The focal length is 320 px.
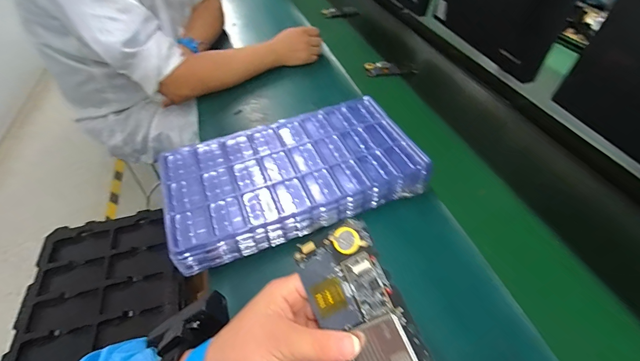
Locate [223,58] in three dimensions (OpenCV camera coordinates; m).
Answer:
(-0.215, -0.274, 0.712)

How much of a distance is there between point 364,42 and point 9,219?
165.3 centimetres

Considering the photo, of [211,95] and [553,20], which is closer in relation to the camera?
[553,20]

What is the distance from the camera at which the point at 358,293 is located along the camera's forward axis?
243 millimetres

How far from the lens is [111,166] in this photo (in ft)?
5.09

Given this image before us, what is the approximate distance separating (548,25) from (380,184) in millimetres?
443

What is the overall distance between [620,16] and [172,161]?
2.538ft

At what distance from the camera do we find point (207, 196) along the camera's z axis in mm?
474

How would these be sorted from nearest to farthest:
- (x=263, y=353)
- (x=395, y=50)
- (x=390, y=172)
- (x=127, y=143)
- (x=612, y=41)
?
(x=263, y=353)
(x=390, y=172)
(x=612, y=41)
(x=127, y=143)
(x=395, y=50)

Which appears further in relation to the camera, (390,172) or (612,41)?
(612,41)

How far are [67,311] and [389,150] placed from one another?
769 millimetres

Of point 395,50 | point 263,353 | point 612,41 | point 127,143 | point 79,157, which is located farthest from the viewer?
point 79,157

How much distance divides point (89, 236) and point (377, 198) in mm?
774

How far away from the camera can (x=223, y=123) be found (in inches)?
27.13

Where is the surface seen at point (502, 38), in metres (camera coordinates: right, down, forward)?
(0.401, -0.313, 0.698)

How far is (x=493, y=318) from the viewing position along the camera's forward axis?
1.197ft

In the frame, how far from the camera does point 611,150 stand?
61.0cm

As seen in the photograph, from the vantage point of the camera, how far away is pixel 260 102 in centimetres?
73.8

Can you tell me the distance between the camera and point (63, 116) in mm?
1577

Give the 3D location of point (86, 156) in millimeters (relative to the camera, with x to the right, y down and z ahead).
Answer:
(-1140, -115, 1551)

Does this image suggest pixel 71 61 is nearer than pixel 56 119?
Yes

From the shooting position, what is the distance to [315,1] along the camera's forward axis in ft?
3.96

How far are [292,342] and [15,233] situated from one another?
1.71m
